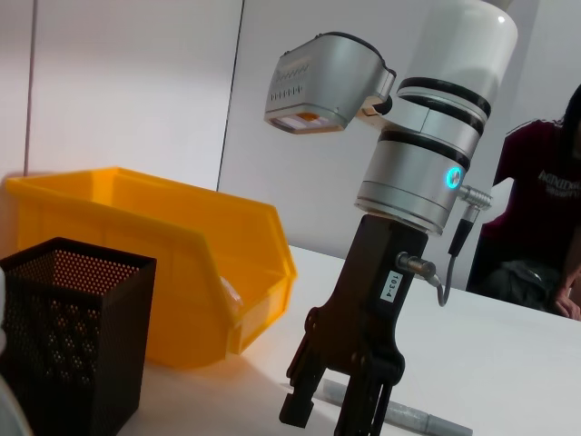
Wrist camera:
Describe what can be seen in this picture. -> A silver and white robot arm with a black gripper reaches down to a white table that holds some containers and a metal bar, with a person partly visible at the right.
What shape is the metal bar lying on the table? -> It is a long, straight rod.
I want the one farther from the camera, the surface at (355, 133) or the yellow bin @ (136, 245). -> The surface at (355, 133), it's more distant.
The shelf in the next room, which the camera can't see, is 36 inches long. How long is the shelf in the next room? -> 36 inches
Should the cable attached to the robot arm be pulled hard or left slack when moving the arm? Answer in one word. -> Slack
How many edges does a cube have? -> A cube has 12 edges.
